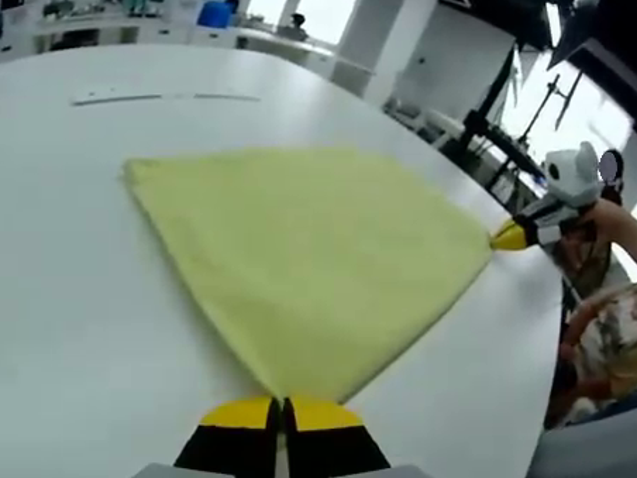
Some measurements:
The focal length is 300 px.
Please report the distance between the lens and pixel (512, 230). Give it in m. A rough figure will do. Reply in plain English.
The distance between the lens and pixel (512, 230) is 0.34m.

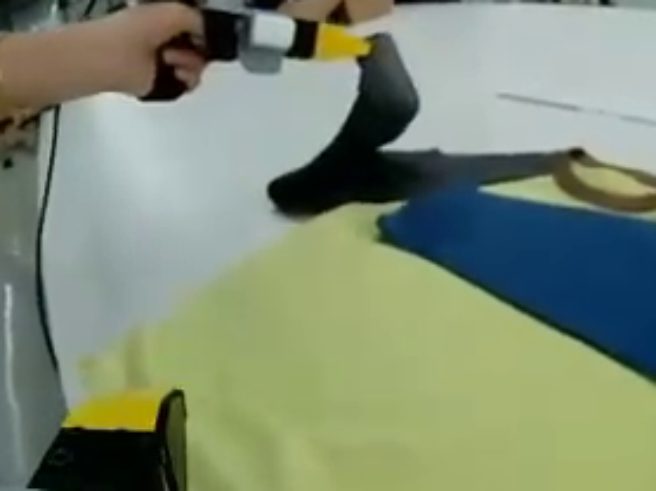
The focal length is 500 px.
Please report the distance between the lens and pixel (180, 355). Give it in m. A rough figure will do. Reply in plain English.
The distance between the lens and pixel (180, 355) is 0.32m.

